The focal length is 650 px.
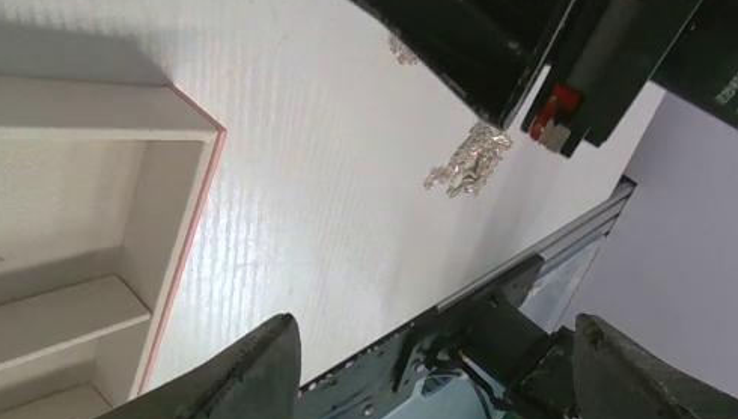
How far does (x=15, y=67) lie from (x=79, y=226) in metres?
0.058

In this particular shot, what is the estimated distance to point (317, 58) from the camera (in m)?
0.263

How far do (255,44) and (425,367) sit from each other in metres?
0.364

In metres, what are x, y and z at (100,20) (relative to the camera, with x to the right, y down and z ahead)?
(-0.075, -0.053, 0.195)

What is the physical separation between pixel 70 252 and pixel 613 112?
17.9 centimetres

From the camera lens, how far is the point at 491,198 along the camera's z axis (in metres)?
0.470

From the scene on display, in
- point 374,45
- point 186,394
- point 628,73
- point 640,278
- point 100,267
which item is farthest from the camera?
point 640,278

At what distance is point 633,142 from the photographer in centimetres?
66.0

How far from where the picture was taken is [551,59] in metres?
0.164

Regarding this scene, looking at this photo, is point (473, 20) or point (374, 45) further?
point (374, 45)

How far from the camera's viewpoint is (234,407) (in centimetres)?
10.2

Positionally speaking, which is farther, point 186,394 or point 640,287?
point 640,287

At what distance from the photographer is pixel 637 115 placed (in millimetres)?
615

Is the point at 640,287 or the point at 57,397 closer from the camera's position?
the point at 57,397

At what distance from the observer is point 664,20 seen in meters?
0.135

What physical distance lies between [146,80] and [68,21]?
3.1 centimetres

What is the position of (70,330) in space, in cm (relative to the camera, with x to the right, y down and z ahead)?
(-9.6, 4.0, 21.9)

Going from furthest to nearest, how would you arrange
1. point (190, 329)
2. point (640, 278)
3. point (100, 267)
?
point (640, 278)
point (190, 329)
point (100, 267)

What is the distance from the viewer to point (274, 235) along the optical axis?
1.016 feet

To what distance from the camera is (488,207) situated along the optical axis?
1.565ft

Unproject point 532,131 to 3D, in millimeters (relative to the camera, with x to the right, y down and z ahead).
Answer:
(44, -21, 172)

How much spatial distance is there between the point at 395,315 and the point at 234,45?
10.92 inches

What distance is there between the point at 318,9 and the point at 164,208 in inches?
3.65
